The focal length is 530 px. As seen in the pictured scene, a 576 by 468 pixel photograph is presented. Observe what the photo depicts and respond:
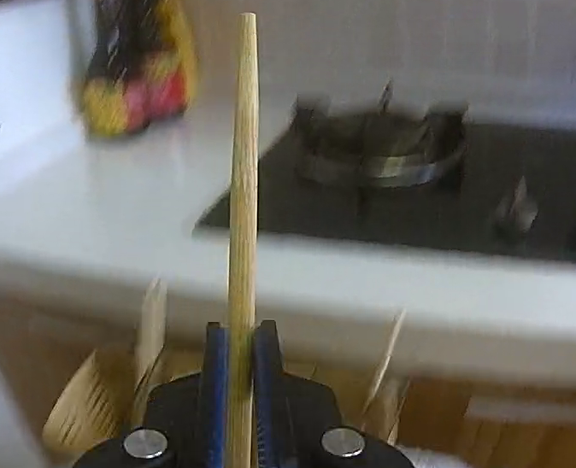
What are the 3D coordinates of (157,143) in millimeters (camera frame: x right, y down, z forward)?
(-200, -140, 784)

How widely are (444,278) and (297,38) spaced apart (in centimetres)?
62.1

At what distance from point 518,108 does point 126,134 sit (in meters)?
0.661

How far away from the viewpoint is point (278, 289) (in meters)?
0.425

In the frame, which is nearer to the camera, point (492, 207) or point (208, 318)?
point (208, 318)

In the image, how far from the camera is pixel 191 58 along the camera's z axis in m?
0.931

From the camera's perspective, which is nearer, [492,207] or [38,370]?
[492,207]

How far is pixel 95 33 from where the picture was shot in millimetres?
820

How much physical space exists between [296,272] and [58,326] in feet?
0.934

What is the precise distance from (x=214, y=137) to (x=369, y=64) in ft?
1.022

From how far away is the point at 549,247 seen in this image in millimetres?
440

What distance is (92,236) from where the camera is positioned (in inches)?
20.84

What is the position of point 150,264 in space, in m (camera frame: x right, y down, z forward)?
(-0.125, 0.028, 0.471)

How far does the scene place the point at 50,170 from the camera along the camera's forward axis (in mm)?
717

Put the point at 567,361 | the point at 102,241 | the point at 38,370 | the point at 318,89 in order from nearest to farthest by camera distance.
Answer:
the point at 567,361
the point at 102,241
the point at 38,370
the point at 318,89

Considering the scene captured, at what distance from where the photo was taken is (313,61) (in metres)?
0.905

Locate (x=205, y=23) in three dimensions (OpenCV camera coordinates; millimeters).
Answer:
(-151, -396, 925)

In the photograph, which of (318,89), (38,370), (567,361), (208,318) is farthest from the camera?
(318,89)

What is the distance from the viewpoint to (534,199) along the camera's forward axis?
523 mm

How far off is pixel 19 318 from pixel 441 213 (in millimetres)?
492

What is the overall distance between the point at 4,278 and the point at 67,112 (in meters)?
0.365

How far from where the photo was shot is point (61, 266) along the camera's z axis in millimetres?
479

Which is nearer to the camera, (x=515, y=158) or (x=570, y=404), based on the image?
(x=570, y=404)
